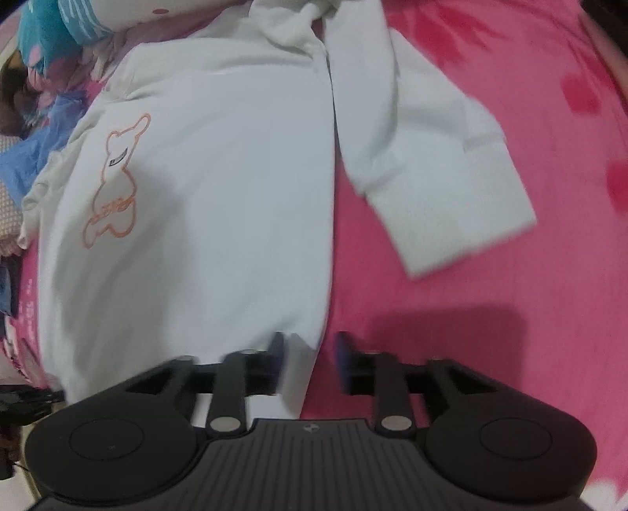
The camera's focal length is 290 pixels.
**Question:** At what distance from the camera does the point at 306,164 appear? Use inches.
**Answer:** 7.4 in

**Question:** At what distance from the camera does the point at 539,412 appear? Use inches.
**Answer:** 2.0 in

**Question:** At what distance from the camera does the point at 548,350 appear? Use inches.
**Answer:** 4.9 in

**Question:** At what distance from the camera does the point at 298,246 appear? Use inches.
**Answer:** 7.1 in

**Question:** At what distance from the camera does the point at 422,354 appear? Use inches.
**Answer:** 6.0 in

